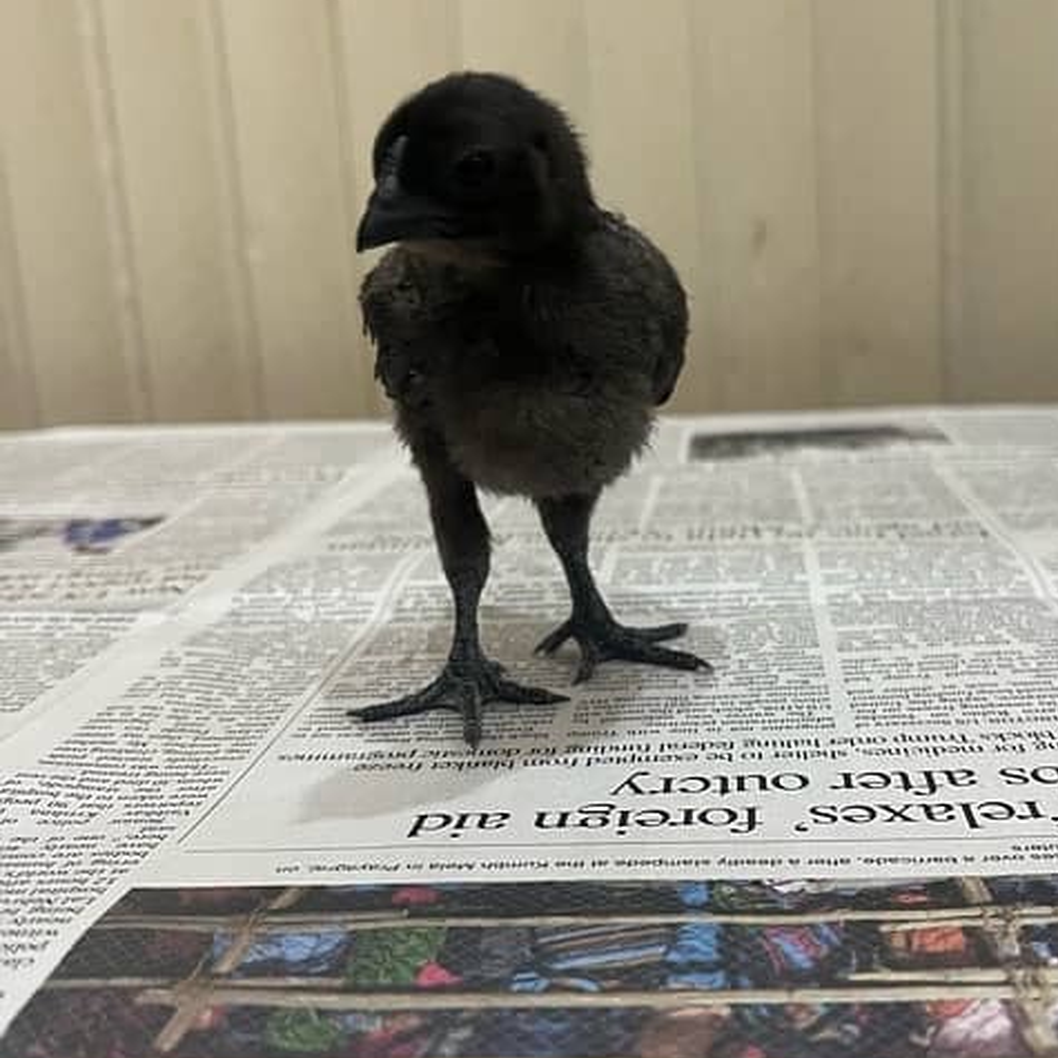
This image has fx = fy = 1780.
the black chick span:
11 cm
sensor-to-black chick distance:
30 cm
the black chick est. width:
5 cm
